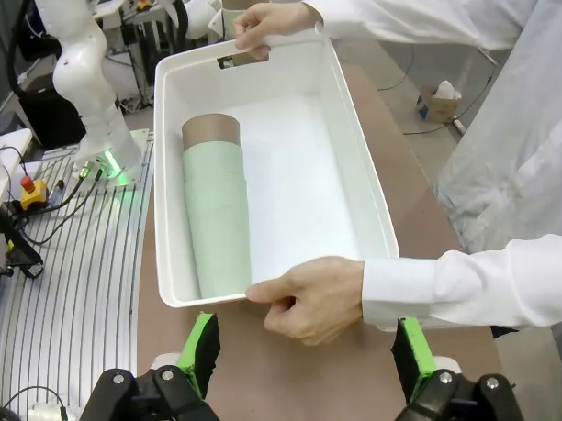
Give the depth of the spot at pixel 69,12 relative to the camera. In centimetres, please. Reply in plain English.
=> The distance between the lens and the spot at pixel 69,12 is 50.0 centimetres.
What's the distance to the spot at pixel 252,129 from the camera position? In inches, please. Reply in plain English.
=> The spot at pixel 252,129 is at a depth of 21.1 inches.
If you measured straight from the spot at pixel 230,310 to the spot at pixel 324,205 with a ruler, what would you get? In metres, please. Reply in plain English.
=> The spot at pixel 230,310 and the spot at pixel 324,205 sit about 0.226 metres from each other.
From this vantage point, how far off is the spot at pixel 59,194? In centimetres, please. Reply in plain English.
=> The spot at pixel 59,194 sits 82.2 centimetres from the camera.
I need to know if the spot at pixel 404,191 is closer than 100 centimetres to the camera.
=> Yes
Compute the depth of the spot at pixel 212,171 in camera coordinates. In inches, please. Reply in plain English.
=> In camera coordinates, the spot at pixel 212,171 has a depth of 16.7 inches.
